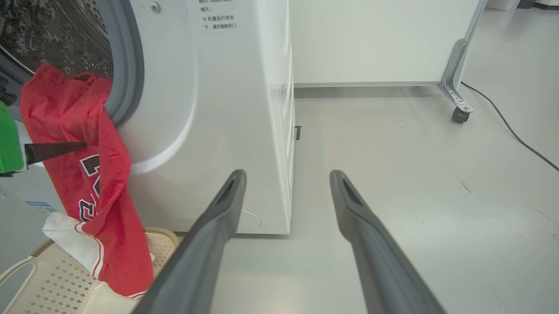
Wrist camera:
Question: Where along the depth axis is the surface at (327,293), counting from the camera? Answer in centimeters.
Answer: Around 38.2 centimeters.

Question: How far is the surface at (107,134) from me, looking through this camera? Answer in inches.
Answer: Its depth is about 10.5 inches.

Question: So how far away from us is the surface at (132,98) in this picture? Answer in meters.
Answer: 0.246 meters.

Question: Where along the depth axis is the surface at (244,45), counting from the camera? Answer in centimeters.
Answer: The depth is 18.3 centimeters.

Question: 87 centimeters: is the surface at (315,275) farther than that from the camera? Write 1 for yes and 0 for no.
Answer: 0

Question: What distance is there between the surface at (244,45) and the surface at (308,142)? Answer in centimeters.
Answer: About 52.2 centimeters.

